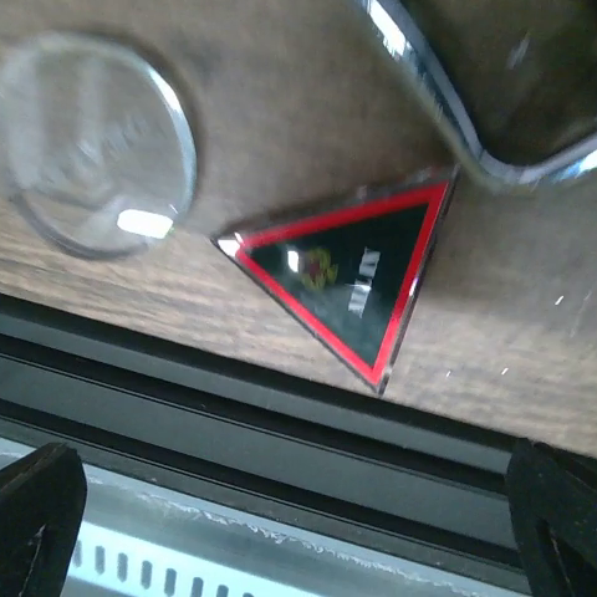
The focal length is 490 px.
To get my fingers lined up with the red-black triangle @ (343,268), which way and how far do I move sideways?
right 1.3 centimetres
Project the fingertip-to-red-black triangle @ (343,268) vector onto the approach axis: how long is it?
5.3 centimetres
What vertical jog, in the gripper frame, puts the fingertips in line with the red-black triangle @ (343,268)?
up 2.3 centimetres
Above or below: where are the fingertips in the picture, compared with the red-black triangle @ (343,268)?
below
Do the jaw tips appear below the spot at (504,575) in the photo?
no
